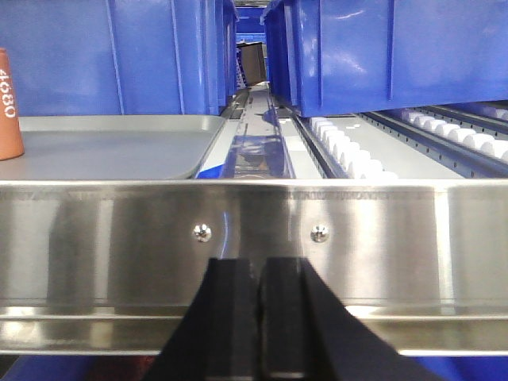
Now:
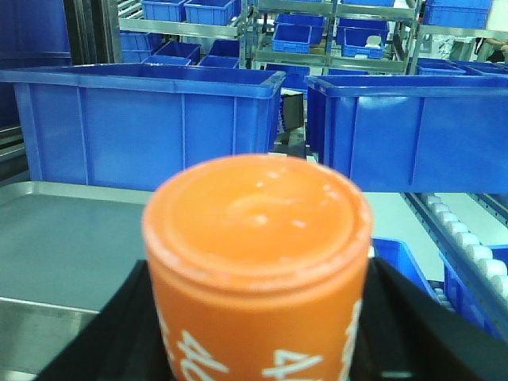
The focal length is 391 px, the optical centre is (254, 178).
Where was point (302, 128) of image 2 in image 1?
[265, 81]
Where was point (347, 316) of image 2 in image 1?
moved
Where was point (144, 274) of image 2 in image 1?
on the gripper
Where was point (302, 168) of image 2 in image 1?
moved
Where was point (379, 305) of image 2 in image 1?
on the gripper
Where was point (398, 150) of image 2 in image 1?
[373, 57]
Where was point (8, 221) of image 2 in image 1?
out of view
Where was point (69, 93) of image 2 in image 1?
out of view
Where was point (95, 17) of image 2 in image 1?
out of view
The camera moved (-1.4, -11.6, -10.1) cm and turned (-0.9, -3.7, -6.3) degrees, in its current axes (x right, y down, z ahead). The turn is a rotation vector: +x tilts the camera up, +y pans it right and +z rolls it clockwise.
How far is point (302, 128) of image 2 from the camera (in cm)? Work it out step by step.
Match in image 1: (265, 81)
Lens distortion: small
With the camera's turn undone = (265, 81) rotated by (0.9, 3.7, 6.3) degrees = (301, 77)
Disparity in y = 77 - 128 = -51 px
Pixels from centre = 77 - 178 = -101 px
Depth = (focal length · move down - pixels from centre · move ahead) / disparity = (391 · (-11.6) - (-101) · (-10.1)) / (-51) = (-4535.6 - 1020.1) / (-51) = -5555.7 / (-51) = 108.9 cm
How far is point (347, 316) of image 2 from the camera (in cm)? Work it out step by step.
Match in image 1: it moved, so can't triangulate
Depth by eye ≈ 7.8 cm
